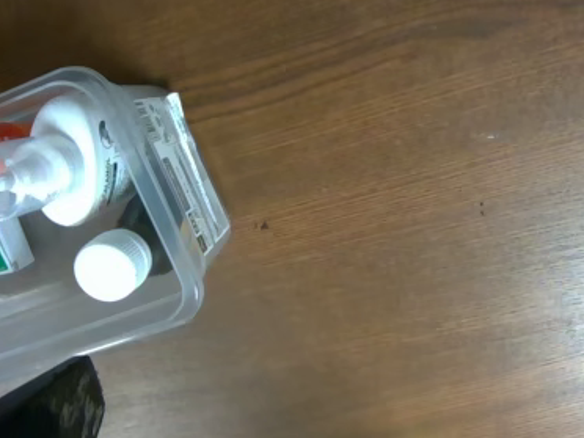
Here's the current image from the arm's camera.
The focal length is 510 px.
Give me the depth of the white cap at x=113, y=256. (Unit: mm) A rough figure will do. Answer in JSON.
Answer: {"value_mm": 229}
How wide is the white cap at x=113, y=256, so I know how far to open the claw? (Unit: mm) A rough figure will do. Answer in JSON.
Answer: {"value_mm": 35}
